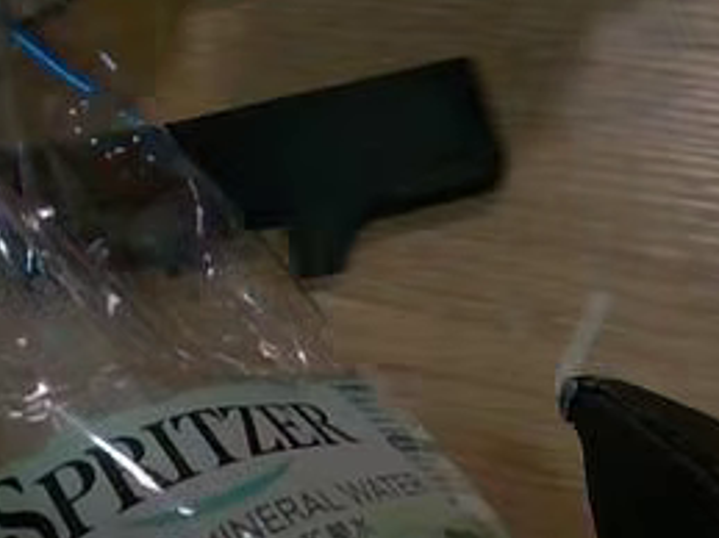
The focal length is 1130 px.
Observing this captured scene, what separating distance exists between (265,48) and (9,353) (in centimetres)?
8.3

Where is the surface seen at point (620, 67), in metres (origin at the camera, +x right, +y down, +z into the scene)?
(0.038, -0.031, 0.181)

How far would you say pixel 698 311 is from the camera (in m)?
0.16

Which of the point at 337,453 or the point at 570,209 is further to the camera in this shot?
the point at 570,209

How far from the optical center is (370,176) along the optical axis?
0.17 meters

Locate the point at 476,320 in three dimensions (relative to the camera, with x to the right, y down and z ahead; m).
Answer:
(0.015, 0.007, 0.161)

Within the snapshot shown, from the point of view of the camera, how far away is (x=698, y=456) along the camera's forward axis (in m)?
0.09

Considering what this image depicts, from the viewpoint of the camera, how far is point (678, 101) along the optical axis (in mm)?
177

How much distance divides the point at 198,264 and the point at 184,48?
64mm

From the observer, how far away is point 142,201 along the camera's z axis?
0.458 feet

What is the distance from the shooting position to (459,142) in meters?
0.17

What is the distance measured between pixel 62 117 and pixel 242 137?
0.03 m

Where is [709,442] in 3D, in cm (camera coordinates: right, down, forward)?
(2.6, 1.3, 9.3)

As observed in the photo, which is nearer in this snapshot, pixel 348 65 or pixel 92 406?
pixel 92 406

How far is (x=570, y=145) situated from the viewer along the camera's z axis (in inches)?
6.87

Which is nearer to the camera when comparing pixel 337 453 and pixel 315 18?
pixel 337 453

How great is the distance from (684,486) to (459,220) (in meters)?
0.08

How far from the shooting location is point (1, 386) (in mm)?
119

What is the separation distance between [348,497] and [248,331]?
0.089 feet

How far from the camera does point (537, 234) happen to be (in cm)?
16.7
